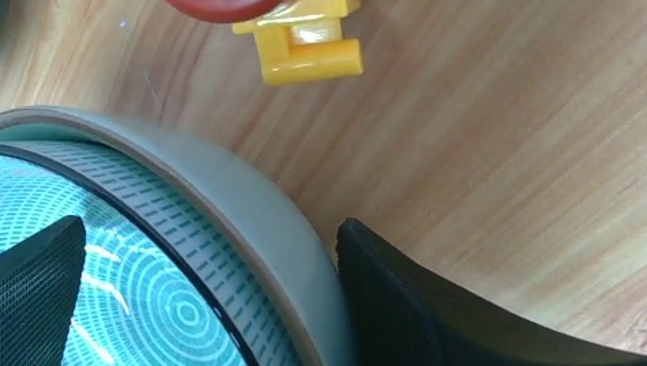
What's nearer the camera in this picture, the point at (486,104) or the point at (2,105)?
=> point at (486,104)
Is it the point at (49,265) or the point at (241,52) that's closer to the camera?
=> point at (49,265)
How far is the point at (501,128) from where the picture was taken? Use centimetres.
=> 13.1
Estimate the camera's range to the point at (93,267). Use centimetres.
=> 15.1
What is the distance between the camera and the point at (417,132)? Use centimetres.
=> 14.0
